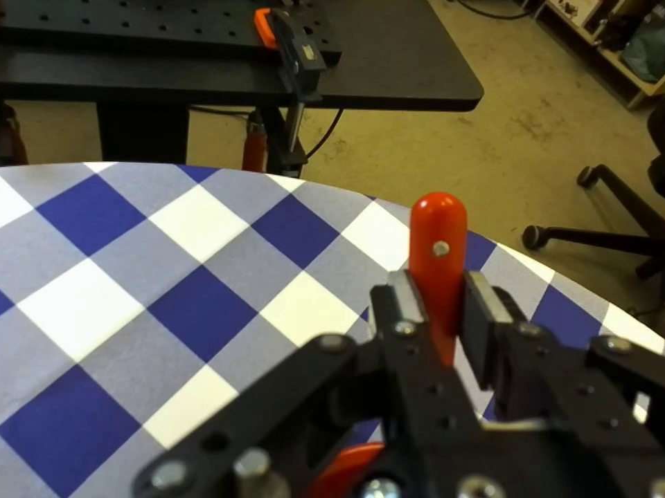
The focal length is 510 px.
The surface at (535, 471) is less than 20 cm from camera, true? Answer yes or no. Yes.
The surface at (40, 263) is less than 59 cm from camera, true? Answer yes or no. Yes.
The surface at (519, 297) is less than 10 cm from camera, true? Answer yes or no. No.
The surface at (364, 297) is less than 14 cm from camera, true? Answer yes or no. No.
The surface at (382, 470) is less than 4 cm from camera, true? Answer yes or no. No.
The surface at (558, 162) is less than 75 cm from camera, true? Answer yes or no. No.
